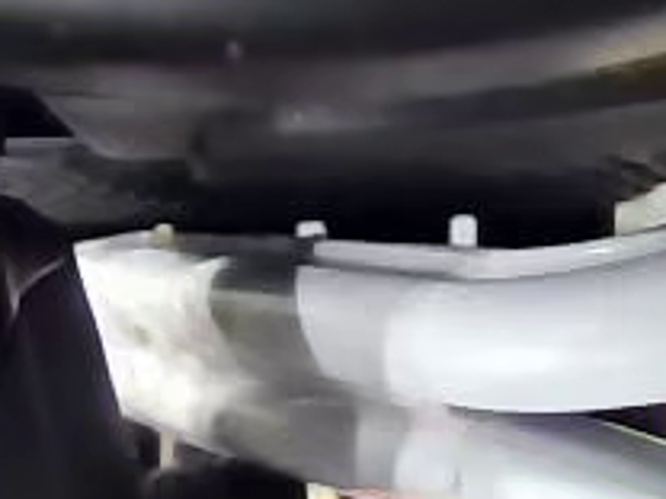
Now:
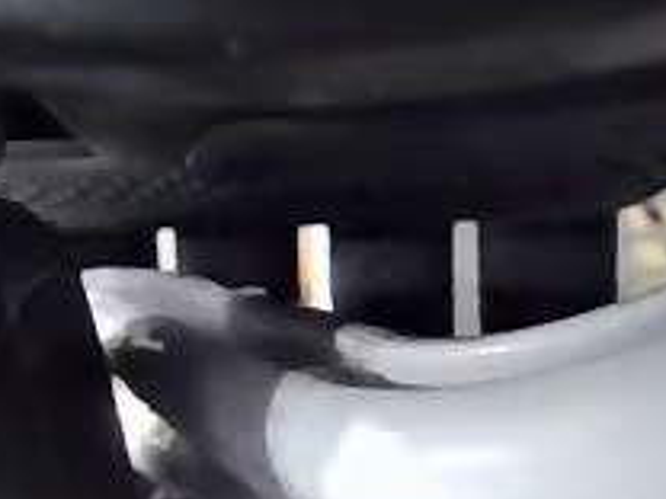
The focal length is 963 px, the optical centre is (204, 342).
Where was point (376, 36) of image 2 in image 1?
on the gripper
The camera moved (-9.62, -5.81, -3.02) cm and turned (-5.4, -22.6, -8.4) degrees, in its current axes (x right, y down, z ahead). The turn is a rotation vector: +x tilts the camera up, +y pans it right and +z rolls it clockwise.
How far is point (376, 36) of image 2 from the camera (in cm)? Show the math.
Same point in image 1: it moves with the camera, so can't triangulate
Depth: about 4.9 cm
